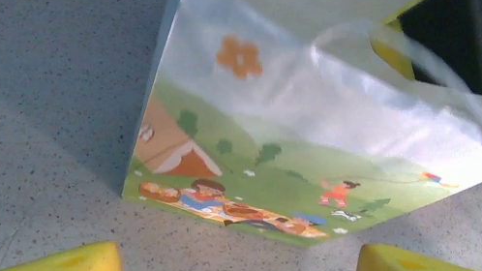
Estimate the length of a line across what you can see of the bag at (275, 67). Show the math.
True size ≈ 16.2 cm
Endpoints: (158, 45), (459, 104)
Apparent size = √((459 − 158)² + (104 − 45)²) = 307 px
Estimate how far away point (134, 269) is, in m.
0.35
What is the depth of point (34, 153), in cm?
37.2
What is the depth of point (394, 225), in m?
0.48
